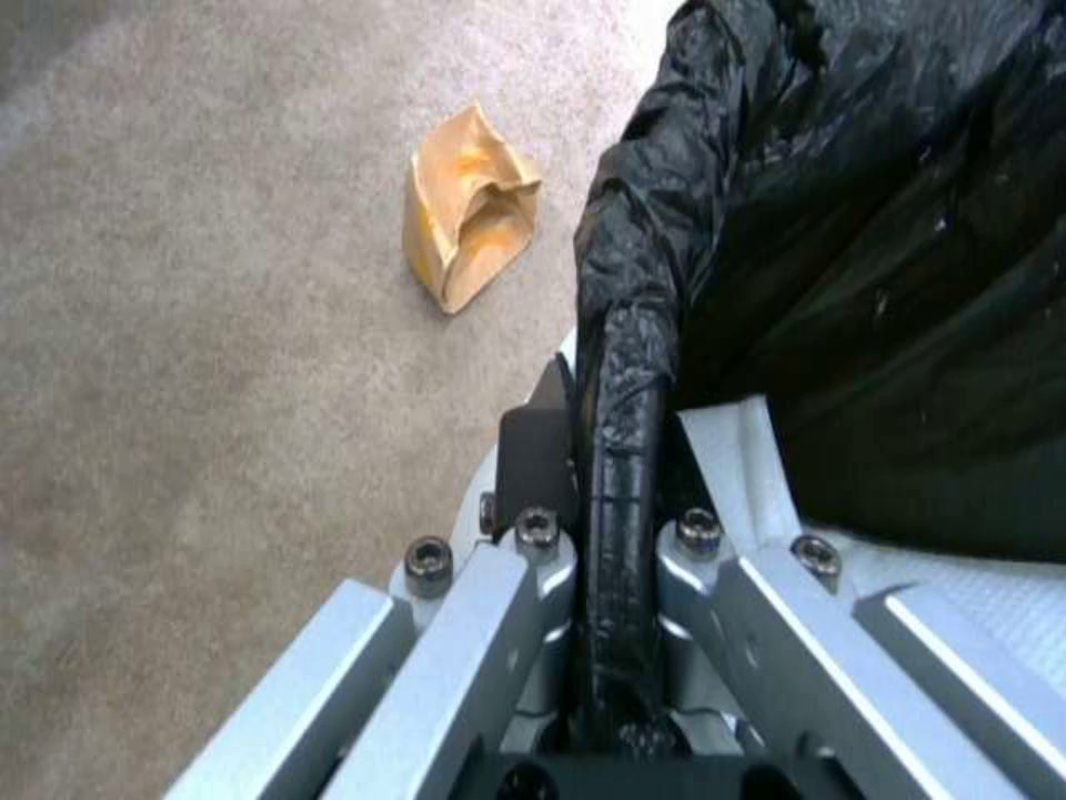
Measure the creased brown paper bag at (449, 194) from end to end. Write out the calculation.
Physical size: about 14.3 cm
Endpoints: (413, 155), (510, 261)
Size in pixels = sqrt((510 - 413)^2 + (261 - 155)^2) = 144 px
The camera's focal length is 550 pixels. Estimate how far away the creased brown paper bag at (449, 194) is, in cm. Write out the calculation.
Distance from the camera = focal length * physical size / size in pixels = 550 * 14.3 / 144 = 54.6 cm
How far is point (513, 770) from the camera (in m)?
0.064
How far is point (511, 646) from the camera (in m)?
0.082
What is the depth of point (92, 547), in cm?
38.7
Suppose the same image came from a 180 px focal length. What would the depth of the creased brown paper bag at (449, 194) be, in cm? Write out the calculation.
Distance from the camera = focal length * physical size / size in pixels = 180 * 14.3 / 144 = 17.9 cm
